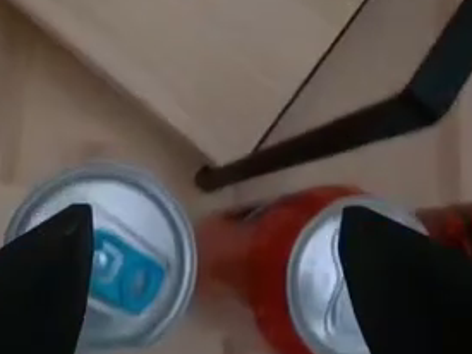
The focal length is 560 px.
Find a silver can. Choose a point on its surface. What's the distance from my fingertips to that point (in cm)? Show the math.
Where the fingertips would meet: pixel (223, 235), depth ≈ 11.0 cm
Silver can: pixel (143, 258), depth ≈ 14.6 cm
Ahead = object depth - fingertip depth = 14.6 - 11.0 = 3.6 cm
Right of the fingertips ≈ -1.7 cm
Down from the fingertips ≈ 1.3 cm
Distance = √(ahead² + right² + down²) = √(3.6² + (-1.7)² + 1.3²) = 4.2 cm
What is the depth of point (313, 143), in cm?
16.6
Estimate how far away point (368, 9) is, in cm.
33.3
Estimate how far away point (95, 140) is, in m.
0.28
